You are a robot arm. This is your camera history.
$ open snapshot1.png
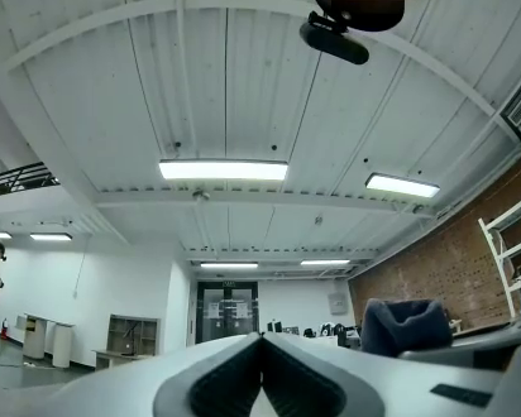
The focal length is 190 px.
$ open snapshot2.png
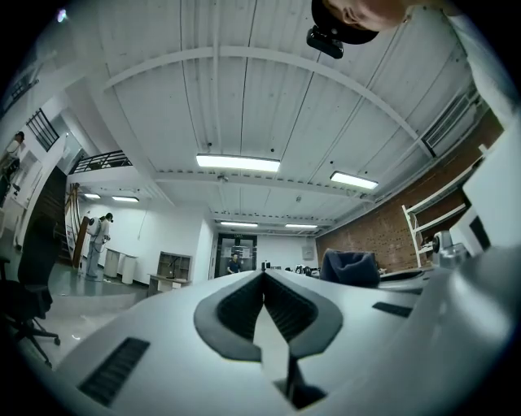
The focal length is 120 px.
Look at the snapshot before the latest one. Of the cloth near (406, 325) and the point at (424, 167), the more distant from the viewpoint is the point at (424, 167).
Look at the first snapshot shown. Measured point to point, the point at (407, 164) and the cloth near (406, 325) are 297 cm apart.
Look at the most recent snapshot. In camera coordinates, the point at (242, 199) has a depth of 334 cm.
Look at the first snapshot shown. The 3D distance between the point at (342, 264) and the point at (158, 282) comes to 428 cm.
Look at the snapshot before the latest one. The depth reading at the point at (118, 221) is 280 cm.
